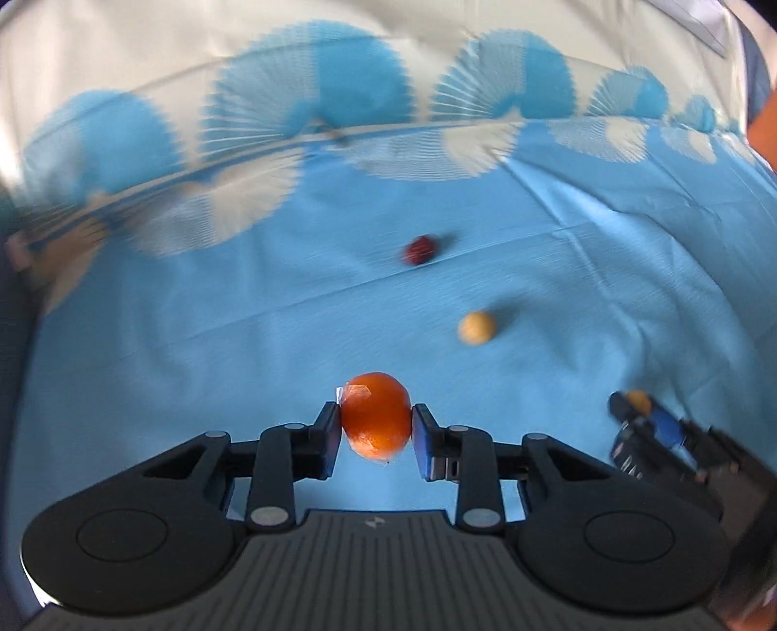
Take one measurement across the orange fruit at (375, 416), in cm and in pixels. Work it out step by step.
True size ≈ 3.6 cm
Edge pixels: (375, 372), (375, 460)
Size in the image = 460 - 372 = 88 px
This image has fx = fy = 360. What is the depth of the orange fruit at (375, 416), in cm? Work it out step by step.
Depth = focal length · true size / size in the image = 360 · 3.6 / 88 = 14.7 cm
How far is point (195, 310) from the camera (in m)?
0.31
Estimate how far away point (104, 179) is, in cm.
33.8
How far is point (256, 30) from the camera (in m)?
0.29
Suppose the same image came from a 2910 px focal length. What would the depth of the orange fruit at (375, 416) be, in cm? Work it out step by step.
Depth = focal length · true size / size in the image = 2910 · 3.6 / 88 = 119.0 cm
